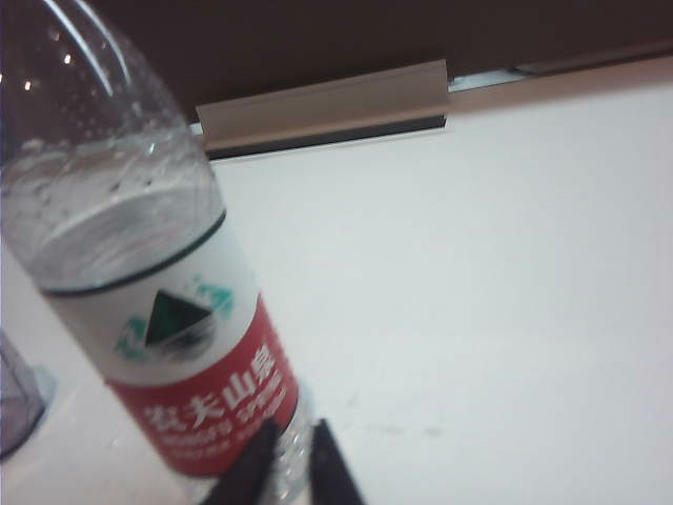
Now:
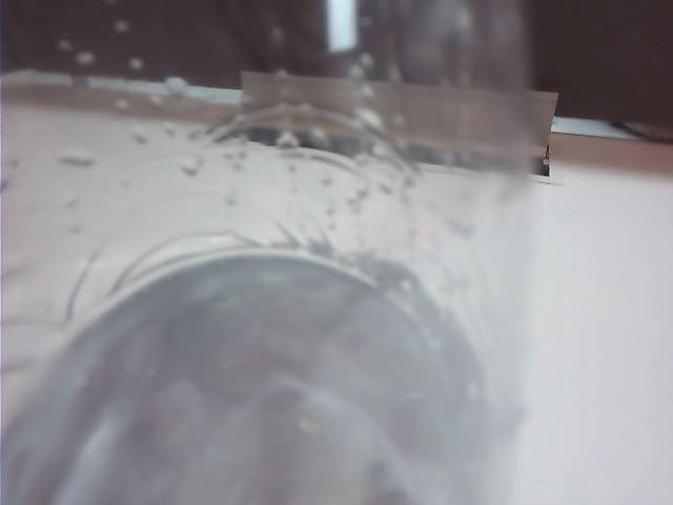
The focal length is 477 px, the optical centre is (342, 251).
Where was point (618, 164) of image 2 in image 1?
[504, 103]
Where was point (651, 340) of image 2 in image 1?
[485, 222]
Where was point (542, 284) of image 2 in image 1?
[418, 206]
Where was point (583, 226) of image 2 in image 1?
[460, 159]
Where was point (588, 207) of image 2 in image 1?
[468, 144]
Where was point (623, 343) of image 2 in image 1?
[464, 229]
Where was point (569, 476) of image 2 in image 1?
[405, 309]
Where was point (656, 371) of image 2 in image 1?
[482, 240]
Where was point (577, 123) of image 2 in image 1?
[479, 77]
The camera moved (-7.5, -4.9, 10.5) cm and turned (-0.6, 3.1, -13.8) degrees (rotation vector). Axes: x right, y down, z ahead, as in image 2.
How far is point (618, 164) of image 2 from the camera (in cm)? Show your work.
In image 1: (504, 103)
Lens distortion: small
Without the rotation = (504, 103) rotated by (0.6, -3.1, 13.8) degrees = (507, 140)
Disparity in x = 507 - 618 = -111 px
Pixels from centre = 507 - 342 = 165 px
Depth = (focal length * move right - pixels from centre * move ahead) / disparity = (477 * (-7.5) - 165 * 10.5) / (-111) = (-3577.5 - 1732.5) / (-111) = -5310 / (-111) = 47.8 cm
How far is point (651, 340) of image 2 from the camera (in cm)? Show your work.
In image 1: (485, 222)
Lens distortion: small
Without the rotation = (485, 222) rotated by (0.6, -3.1, 13.8) degrees = (461, 249)
Disparity in x = 461 - 651 = -190 px
Pixels from centre = 461 - 342 = 119 px
Depth = (focal length * move right - pixels from centre * move ahead) / disparity = (477 * (-7.5) - 119 * 10.5) / (-190) = (-3577.5 - 1249.5) / (-190) = -4827 / (-190) = 25.4 cm
